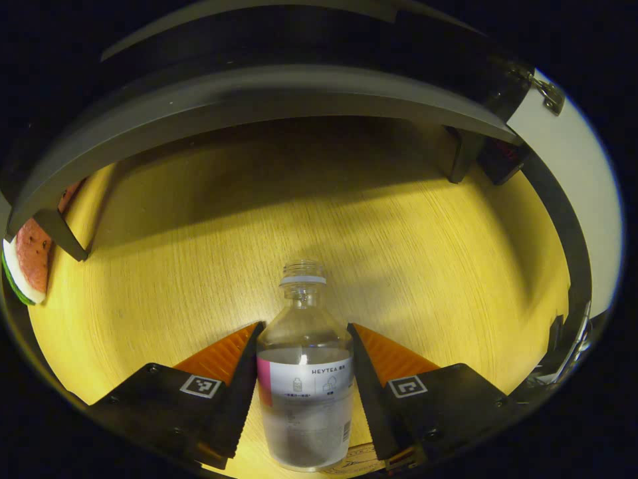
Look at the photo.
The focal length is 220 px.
Query: Judging by depth only, is pixel [450, 320] nearer to the viewer than the pink-and-white label at [306, 378]? Format: JSON
Result: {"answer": false}
Query: Depth estimate for the yellow wooden tabletop at [226, 253], please. Answer in cm. Roughly is fine. Format: JSON
Result: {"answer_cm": 16}
Query: Now find how far the pink-and-white label at [306, 378] is from pixel [450, 219]. Answer in cm. Roughly is fine. Format: JSON
Result: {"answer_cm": 23}
Query: What's the camera's distance to pixel [357, 175]? Answer in cm. Roughly is fine. Format: JSON
Result: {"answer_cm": 21}
Query: So how far away from us is pixel [450, 219] in this picture? Answer in cm. Roughly is fine. Format: JSON
Result: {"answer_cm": 21}
Query: How far is pixel [278, 299] from where the picture was taken? Answer in cm. Roughly is fine. Format: JSON
Result: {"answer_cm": 15}
Query: In this image, which is closer: pixel [268, 148] or pixel [480, 178]? Format: JSON
Result: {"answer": "pixel [268, 148]"}
